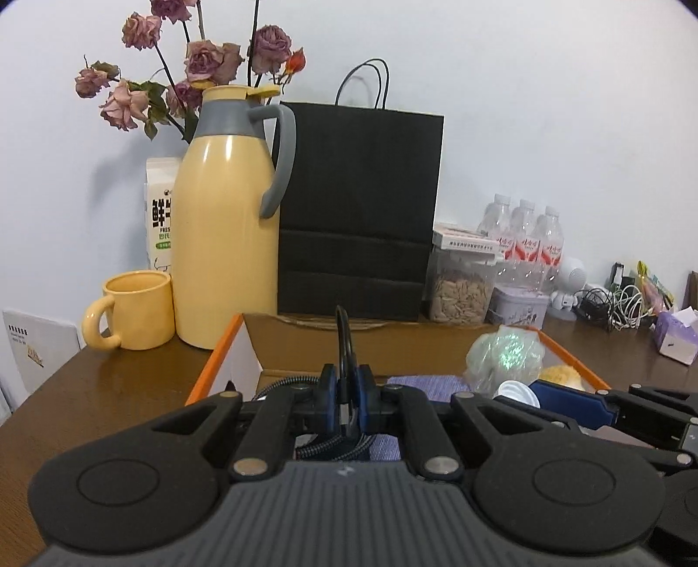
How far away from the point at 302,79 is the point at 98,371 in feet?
1.838

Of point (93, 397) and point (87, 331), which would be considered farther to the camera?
point (87, 331)

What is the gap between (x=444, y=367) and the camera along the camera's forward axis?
34.6cm

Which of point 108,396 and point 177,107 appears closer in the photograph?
point 108,396

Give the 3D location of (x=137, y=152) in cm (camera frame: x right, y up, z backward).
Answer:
(-42.9, 28.3, -52.2)

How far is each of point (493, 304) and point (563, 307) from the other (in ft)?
0.758

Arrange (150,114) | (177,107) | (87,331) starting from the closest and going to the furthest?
(87,331), (150,114), (177,107)

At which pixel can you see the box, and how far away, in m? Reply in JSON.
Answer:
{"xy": [214, 362], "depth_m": 0.217}

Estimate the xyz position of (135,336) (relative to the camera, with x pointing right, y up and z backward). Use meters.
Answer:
(-0.255, -0.054, -0.332)

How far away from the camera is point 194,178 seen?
315 mm

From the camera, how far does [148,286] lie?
15.11 inches

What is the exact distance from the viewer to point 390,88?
1.672ft

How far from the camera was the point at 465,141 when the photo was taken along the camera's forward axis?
21.42 inches

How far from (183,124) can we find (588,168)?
817 mm

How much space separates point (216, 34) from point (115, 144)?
0.309m

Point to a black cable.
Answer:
[343,349]

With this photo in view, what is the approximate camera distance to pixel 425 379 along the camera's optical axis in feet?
0.799

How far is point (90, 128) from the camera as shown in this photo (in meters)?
0.489

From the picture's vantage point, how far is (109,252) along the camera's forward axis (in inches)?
22.90
